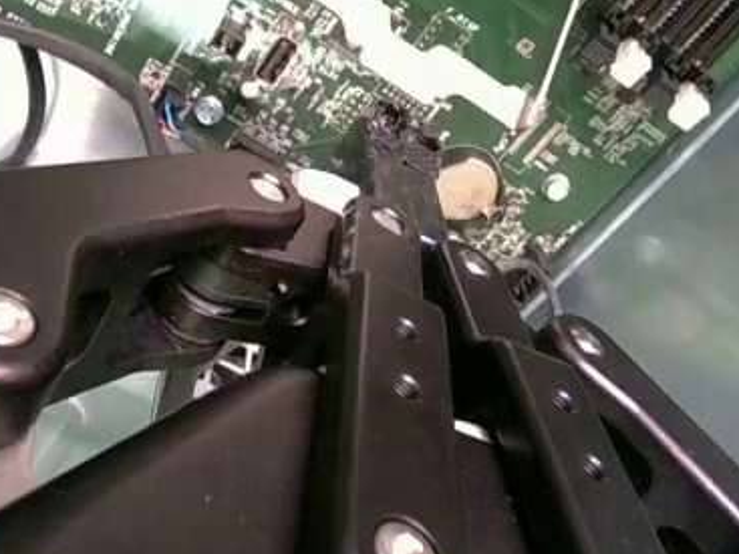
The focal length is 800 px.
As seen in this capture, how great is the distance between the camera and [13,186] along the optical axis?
0.278 feet

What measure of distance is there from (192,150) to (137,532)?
18.6 cm

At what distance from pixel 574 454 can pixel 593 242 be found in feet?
0.515

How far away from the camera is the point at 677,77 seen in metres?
0.201

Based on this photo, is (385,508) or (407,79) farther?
(407,79)

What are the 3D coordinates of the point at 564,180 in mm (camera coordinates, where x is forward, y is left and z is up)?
(230, -56, 28)

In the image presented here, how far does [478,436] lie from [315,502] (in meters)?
0.034

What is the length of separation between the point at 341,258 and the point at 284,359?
0.68 inches

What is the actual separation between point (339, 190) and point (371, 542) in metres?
0.087

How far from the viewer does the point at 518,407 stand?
0.314ft

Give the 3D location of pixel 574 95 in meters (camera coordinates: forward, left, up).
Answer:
(0.216, -0.056, 0.049)

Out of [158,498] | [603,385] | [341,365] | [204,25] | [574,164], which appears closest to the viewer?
[158,498]

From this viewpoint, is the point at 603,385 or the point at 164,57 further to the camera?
the point at 164,57

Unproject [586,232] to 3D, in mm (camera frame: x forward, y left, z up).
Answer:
(239, -64, 13)

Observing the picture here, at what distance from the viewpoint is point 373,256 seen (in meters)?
0.114

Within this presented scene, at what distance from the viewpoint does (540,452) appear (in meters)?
0.089

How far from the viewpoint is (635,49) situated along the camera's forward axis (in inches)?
7.55

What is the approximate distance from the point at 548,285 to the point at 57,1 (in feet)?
0.514

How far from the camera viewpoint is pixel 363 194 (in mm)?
144

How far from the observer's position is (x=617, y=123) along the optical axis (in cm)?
22.1

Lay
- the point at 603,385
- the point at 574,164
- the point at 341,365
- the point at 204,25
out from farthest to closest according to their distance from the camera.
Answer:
the point at 574,164
the point at 204,25
the point at 603,385
the point at 341,365

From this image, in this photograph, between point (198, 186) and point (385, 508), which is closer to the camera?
point (385, 508)

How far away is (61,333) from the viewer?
0.235 feet
